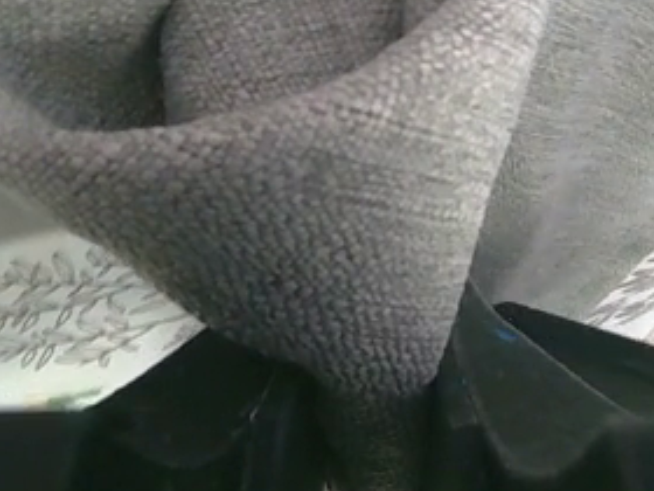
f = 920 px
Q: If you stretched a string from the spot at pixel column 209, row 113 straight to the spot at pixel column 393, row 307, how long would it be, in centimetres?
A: 3
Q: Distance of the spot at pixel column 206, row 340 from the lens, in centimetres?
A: 10
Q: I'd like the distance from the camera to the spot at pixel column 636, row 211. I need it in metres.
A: 0.23
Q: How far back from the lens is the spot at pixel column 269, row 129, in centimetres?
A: 9
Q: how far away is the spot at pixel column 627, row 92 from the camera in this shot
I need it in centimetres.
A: 19
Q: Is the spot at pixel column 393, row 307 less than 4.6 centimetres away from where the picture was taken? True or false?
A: false
